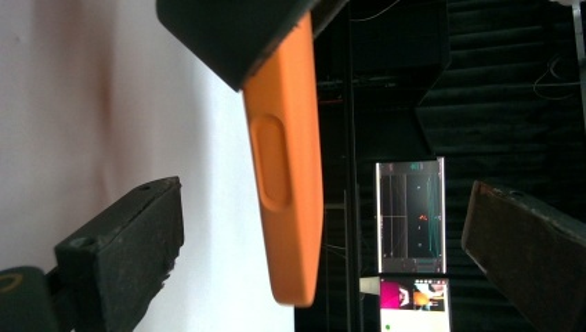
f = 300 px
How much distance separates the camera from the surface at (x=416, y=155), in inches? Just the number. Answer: 52.4
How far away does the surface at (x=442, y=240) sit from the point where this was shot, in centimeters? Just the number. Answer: 129.6
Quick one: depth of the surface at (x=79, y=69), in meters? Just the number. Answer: 0.111
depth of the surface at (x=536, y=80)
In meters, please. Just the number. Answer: 1.447
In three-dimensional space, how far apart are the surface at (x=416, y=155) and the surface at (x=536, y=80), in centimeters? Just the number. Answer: 74.3
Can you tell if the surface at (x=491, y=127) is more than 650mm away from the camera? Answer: Yes.
